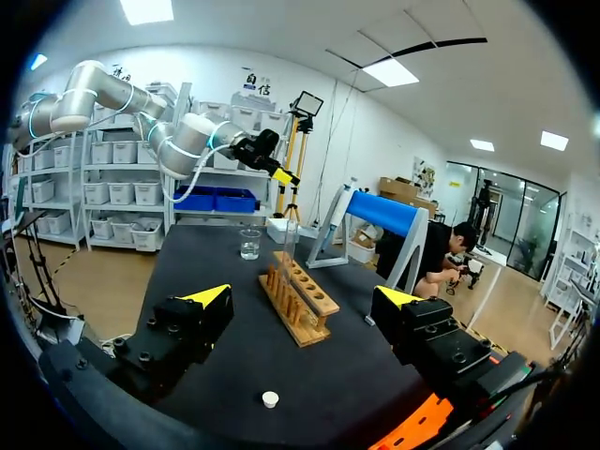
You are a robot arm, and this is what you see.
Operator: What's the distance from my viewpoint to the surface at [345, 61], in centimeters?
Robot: 195cm, roughly.
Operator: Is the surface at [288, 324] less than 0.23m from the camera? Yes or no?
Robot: No
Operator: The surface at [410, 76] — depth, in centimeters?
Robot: I'd estimate 180cm.
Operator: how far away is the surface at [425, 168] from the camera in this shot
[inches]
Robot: The depth is 163in.
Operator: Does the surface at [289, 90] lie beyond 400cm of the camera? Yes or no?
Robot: No
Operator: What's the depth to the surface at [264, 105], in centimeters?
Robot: It's about 223cm away.
